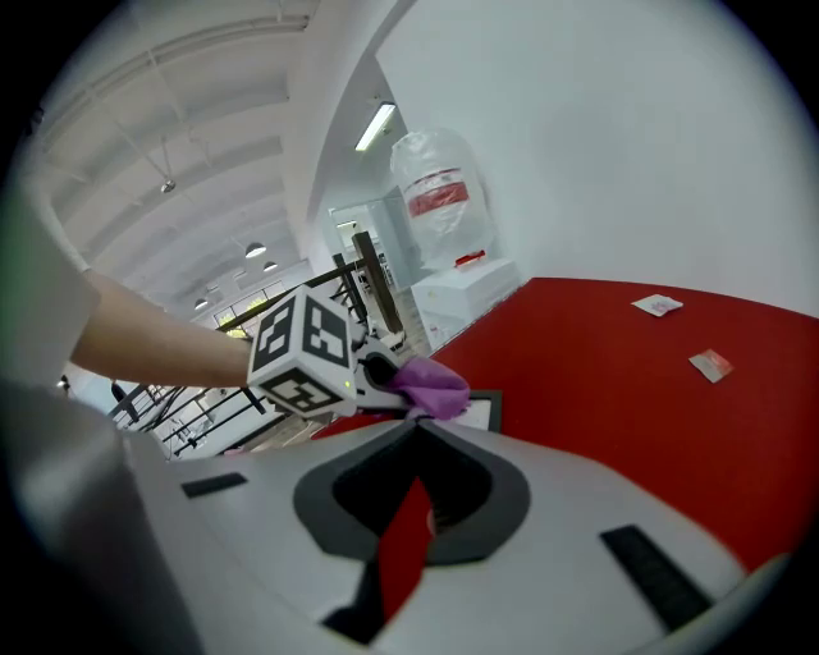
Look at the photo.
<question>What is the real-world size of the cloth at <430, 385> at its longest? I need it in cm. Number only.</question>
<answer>9.9</answer>
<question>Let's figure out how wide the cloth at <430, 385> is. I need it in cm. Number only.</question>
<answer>6.1</answer>
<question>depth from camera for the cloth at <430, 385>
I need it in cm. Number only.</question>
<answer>24.3</answer>
